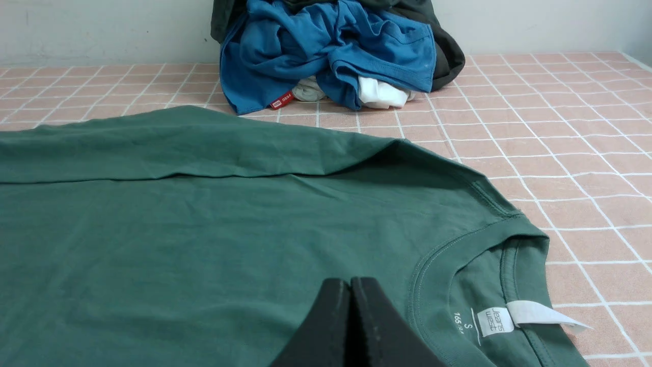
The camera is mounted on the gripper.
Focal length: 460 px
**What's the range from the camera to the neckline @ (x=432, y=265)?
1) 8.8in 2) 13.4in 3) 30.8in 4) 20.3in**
2) 13.4in

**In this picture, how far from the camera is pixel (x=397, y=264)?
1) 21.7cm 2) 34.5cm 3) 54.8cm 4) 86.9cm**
2) 34.5cm

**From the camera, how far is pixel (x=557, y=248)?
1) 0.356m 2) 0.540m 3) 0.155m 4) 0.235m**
1) 0.356m

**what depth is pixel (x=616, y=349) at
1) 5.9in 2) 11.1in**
2) 11.1in

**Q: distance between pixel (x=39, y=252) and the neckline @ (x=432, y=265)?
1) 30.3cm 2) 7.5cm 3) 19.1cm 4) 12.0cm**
1) 30.3cm

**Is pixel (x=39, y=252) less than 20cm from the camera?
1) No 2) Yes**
1) No

